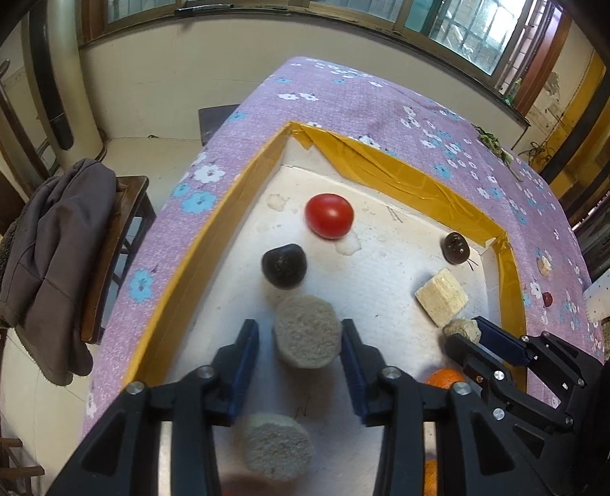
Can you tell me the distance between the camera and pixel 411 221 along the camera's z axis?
200mm

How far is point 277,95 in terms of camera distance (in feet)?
0.933

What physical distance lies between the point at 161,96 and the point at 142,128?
1.046 feet

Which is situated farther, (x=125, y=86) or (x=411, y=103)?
(x=125, y=86)

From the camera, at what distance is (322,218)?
151 millimetres

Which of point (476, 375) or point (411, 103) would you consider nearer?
point (476, 375)

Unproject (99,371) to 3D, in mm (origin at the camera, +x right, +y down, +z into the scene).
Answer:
(-120, 71, 91)

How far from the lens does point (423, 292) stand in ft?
0.485

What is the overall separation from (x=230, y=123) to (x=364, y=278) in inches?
8.27

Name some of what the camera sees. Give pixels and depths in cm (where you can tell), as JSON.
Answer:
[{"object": "grey jacket", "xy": [51, 259]}, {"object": "dark fruit", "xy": [284, 265], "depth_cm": 13.0}, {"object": "round beige cane slice", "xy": [307, 332], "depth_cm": 9.9}, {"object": "yellow-rimmed tray", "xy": [404, 179], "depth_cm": 18.5}]

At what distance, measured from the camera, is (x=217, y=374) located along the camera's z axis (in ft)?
0.236

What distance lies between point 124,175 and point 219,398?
155.9cm

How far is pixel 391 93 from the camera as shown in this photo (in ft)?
1.239

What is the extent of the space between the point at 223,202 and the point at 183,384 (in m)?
0.083

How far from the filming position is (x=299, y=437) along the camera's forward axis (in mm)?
76

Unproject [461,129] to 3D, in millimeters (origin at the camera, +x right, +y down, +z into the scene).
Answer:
(349, -267, 415)

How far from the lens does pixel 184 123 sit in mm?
1225
